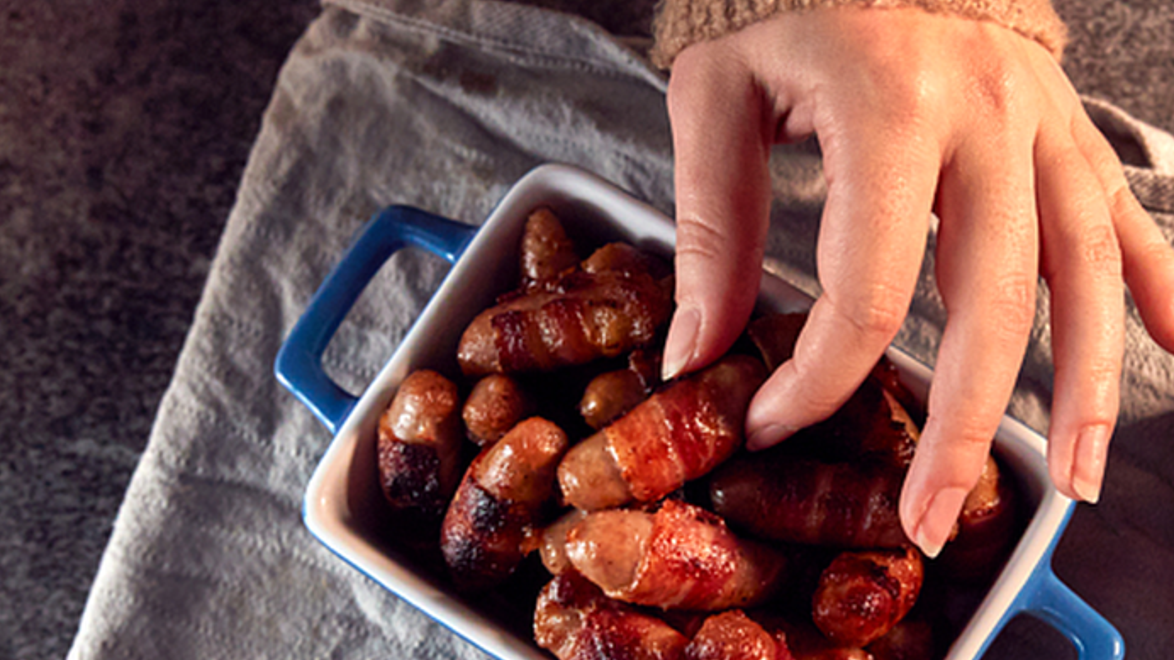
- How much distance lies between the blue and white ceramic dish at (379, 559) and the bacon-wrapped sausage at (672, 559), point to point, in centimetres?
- About 8.2 cm.
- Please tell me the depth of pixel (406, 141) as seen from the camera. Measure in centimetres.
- About 51.3 cm.
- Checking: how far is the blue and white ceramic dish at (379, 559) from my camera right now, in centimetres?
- About 41.8 cm.
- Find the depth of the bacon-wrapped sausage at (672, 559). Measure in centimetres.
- About 38.4 cm.
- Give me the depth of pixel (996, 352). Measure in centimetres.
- About 38.6 cm.
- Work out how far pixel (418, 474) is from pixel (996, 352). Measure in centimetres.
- About 14.2 cm.
